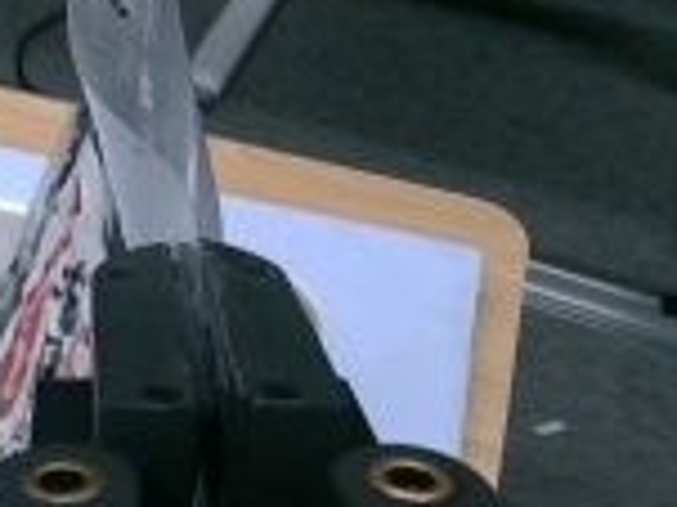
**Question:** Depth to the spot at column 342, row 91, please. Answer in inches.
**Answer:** I'd say 60.2 inches.

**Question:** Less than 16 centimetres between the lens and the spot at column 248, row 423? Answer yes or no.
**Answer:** yes

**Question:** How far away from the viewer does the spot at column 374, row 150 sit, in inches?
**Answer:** Approximately 57.1 inches.

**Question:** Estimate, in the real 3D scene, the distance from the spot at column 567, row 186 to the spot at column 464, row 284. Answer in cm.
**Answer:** Just about 106.8 centimetres.

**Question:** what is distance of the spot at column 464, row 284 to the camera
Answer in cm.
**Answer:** Around 42.5 centimetres.

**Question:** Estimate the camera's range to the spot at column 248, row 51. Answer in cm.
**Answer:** 156.1 centimetres from the camera.

